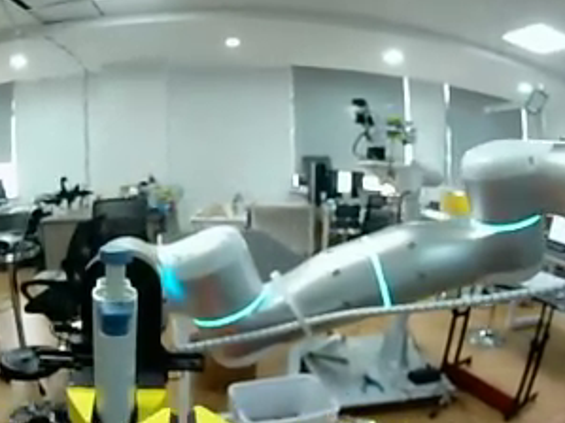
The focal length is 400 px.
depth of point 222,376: 2020mm.
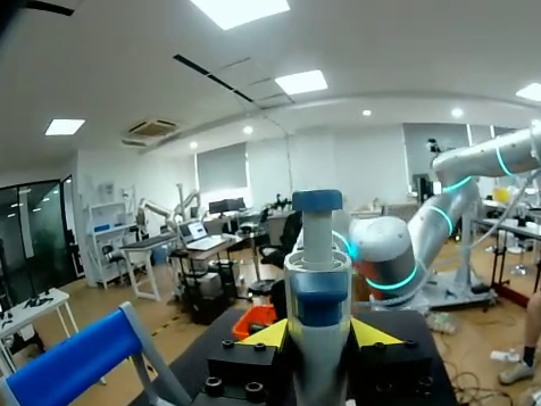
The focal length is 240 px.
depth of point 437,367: 335mm.
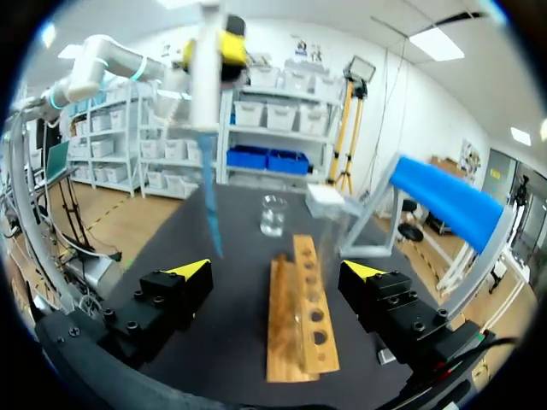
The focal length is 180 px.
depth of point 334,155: 1712mm.
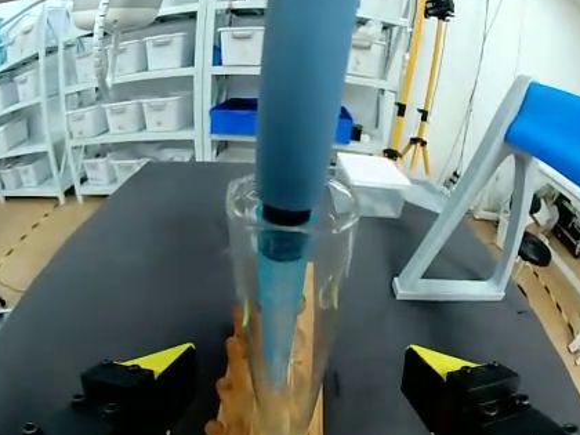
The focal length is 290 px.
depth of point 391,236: 422mm.
